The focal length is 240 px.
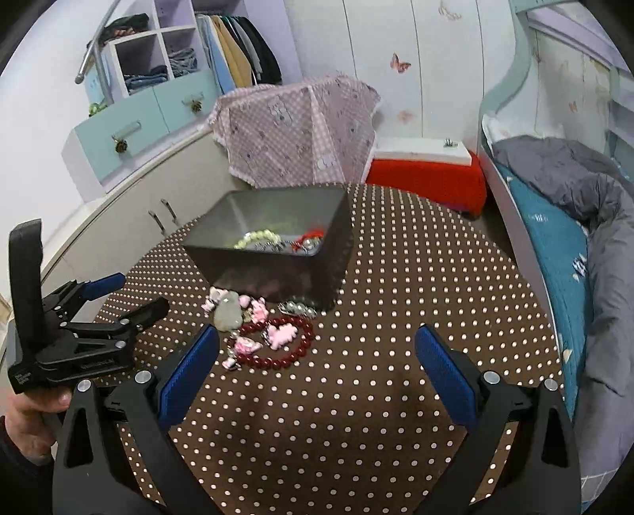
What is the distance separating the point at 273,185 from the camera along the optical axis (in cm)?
106.7

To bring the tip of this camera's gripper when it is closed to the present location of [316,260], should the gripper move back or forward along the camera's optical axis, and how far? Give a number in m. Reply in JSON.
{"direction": "forward", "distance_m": 0.039}

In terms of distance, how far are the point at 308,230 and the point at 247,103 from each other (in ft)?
2.822

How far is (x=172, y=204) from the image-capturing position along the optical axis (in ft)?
2.592

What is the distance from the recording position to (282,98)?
2.554ft

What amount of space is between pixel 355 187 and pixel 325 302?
201mm

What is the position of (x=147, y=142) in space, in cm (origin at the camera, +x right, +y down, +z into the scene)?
(-65.3, -44.9, 70.4)

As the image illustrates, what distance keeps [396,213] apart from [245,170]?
95.1 cm

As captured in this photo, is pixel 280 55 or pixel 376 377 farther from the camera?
pixel 280 55

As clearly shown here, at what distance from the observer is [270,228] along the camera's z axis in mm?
298

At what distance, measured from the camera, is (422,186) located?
1.220 meters

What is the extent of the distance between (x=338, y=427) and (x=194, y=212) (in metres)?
0.961

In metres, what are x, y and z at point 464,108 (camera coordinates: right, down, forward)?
(0.892, -0.900, 1.068)

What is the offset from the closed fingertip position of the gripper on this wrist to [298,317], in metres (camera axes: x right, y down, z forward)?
(-0.016, 0.013, 0.075)

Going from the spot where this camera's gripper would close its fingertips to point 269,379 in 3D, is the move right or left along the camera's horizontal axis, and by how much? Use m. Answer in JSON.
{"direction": "left", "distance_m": 0.037}

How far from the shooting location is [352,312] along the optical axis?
7.99 inches

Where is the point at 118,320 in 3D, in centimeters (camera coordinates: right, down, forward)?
(-14.1, 4.4, 12.9)

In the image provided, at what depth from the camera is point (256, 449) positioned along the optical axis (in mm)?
130

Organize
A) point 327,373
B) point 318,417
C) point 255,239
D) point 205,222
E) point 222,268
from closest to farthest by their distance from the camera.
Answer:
point 318,417, point 327,373, point 222,268, point 205,222, point 255,239

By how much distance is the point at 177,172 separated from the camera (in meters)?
0.781

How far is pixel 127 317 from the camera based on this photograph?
0.137 metres

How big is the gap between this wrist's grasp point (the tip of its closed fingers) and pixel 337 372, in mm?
62

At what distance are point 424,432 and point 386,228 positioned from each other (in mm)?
208

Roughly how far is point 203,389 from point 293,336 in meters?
0.093

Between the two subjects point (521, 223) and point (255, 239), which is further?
point (521, 223)

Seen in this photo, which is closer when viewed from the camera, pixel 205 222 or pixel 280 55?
pixel 205 222

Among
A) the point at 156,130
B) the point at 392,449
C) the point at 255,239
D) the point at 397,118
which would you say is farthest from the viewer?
the point at 397,118
